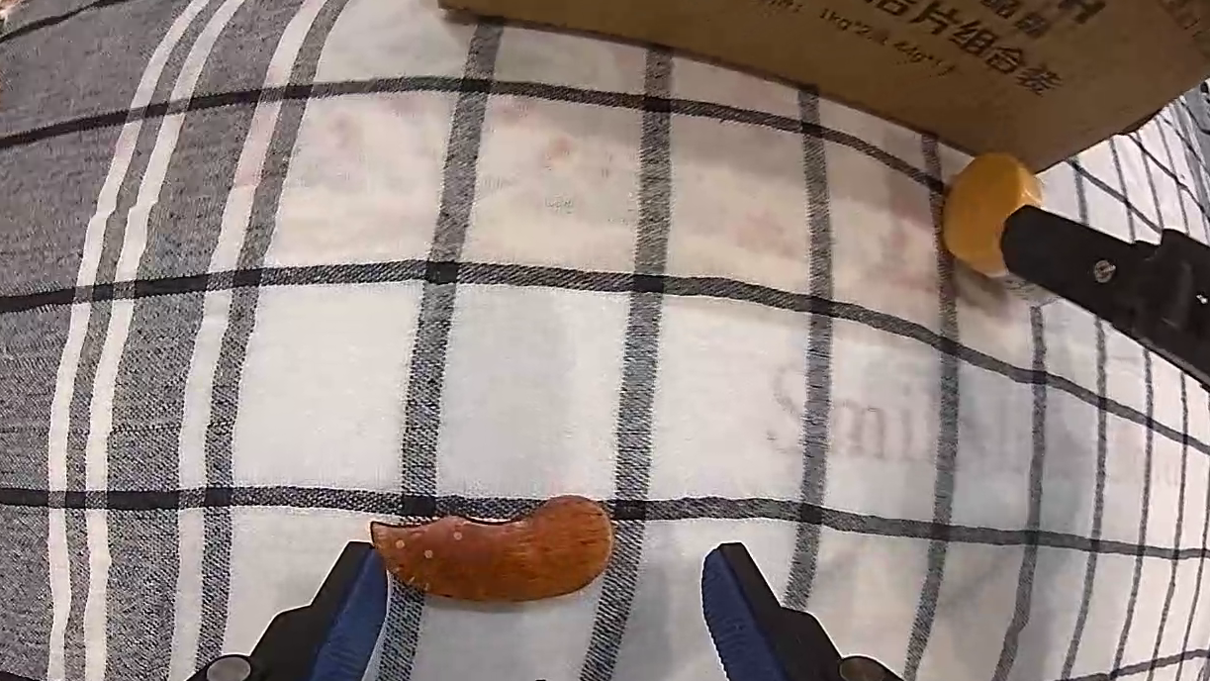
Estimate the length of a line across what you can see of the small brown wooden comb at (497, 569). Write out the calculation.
Physical size ≈ 2.0 cm
Opposite edges: (491, 520), (502, 604)
Size in the image = √((502 − 491)² + (604 − 520)²) = 85 px
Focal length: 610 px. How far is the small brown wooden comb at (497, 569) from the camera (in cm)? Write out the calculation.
Depth = focal length × physical size / size in the image = 610 × 2.0 / 85 = 14.4 cm
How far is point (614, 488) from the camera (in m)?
0.147
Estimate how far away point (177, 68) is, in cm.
14.6
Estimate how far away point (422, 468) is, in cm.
14.3
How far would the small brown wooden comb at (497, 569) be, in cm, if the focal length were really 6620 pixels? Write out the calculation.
Depth = focal length × physical size / size in the image = 6620 × 2.0 / 85 = 155.8 cm
